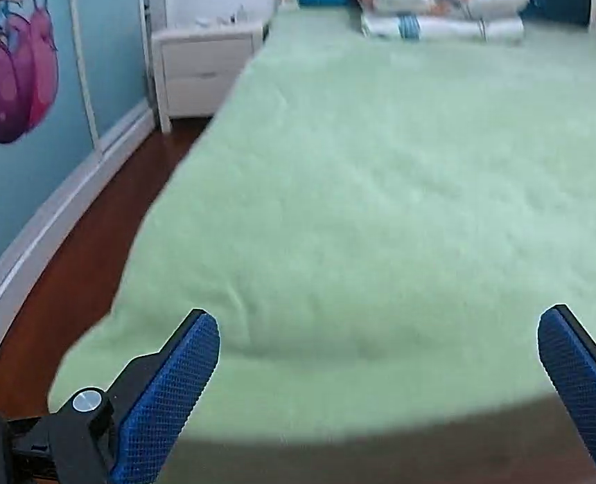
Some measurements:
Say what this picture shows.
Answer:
The picture shows a bedroom with a large bed under a pale green cover, seen from between two gripper fingers.
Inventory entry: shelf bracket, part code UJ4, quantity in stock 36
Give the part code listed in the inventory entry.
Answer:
The part code is UJ4.
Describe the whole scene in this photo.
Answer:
A bed with a light green cover fills most of the view, with folded fabric items at its far end. A white nightstand is beyond its left side, next to a blue panel with a pink and purple design and a strip of reddish-brown floor. Two blue and black gripper fingers reach in from the lower corners.
how far apart the nightstand seen at (202,62) and the green cover seen at (448,201)
Answer in inches.
Answer:
65.7 inches.
Which is nearer to us in this shot, the nightstand seen at (202,62) or the green cover seen at (448,201)?
Answer:
The green cover.
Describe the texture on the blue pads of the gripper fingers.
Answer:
The blue pads have a fine, grid-like texture of small bumps.
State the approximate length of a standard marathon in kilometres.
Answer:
A standard marathon is about 42.2 kilometres long.
At what distance from the camera does the spot at (226,154) appear? Answer in inches.
Answer:
24.0 inches.
